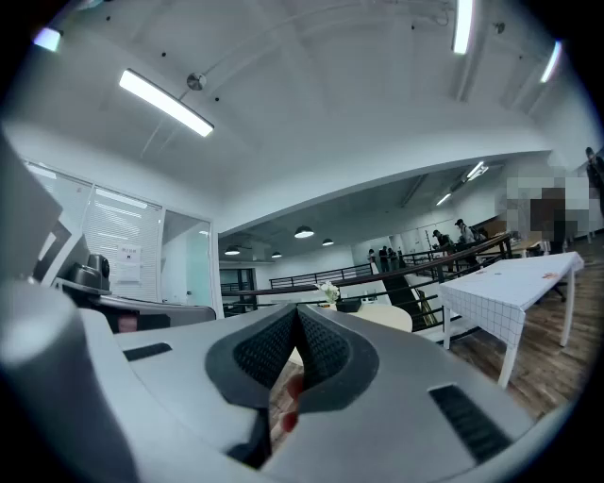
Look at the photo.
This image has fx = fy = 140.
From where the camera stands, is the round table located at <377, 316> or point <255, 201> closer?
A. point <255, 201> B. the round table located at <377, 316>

B

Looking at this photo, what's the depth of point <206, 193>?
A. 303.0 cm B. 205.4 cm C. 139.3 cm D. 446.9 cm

B

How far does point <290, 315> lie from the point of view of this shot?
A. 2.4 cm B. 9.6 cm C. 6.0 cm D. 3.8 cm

B

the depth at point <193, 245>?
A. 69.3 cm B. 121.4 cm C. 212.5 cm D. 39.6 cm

C

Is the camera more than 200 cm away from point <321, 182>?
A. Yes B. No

B

